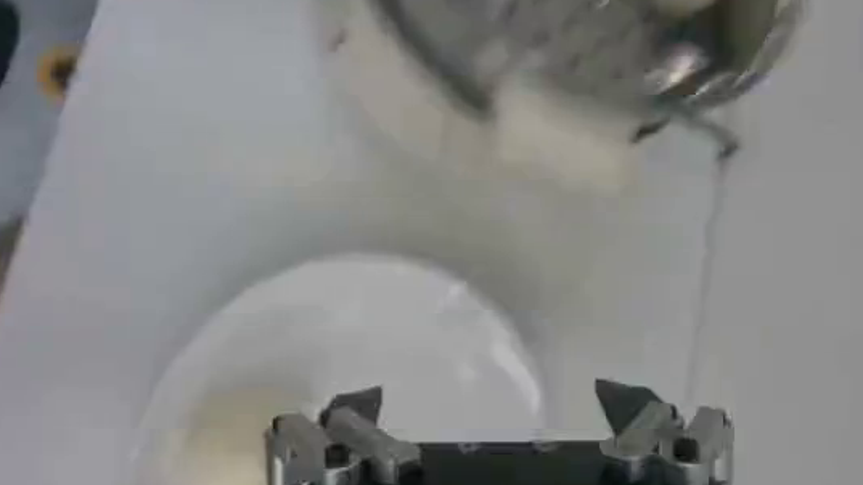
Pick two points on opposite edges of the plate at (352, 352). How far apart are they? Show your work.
Physical span ≈ 28.2 cm
Edge pixels: (140, 484), (497, 310)
Span in pixels = sqrt((497 - 140)^2 + (484 - 310)^2) = 397 px
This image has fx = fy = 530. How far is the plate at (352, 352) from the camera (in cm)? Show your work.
Distance from the camera = focal length * physical span / span in pixels = 530 * 28.2 / 397 = 37.6 cm
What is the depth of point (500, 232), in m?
0.481
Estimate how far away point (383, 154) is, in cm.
44.1
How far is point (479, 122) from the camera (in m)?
0.313
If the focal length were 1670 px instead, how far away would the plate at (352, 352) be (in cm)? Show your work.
Distance from the camera = focal length * physical span / span in pixels = 1670 * 28.2 / 397 = 118.6 cm
